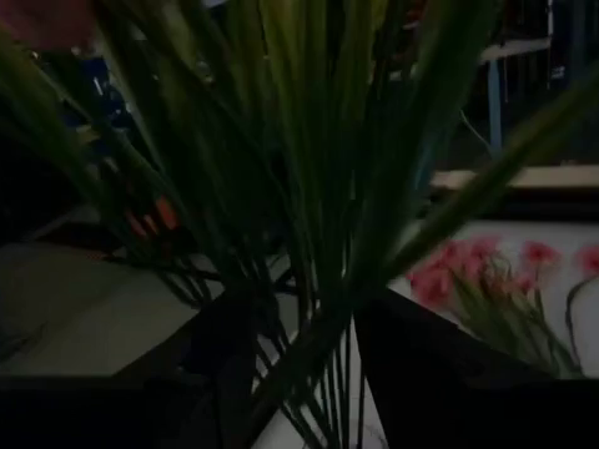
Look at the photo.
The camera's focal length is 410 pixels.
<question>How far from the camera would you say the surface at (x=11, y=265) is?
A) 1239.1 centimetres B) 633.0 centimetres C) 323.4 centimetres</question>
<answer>C)</answer>
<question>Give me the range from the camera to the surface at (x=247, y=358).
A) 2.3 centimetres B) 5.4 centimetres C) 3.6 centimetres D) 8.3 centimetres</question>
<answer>D)</answer>
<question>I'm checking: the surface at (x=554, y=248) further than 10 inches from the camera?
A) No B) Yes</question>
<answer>B)</answer>
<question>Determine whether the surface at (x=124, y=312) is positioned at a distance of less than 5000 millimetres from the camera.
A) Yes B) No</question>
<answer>A)</answer>
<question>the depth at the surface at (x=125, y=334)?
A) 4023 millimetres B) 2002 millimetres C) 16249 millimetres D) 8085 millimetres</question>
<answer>B)</answer>
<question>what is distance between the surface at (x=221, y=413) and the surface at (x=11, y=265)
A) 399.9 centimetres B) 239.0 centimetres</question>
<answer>A)</answer>
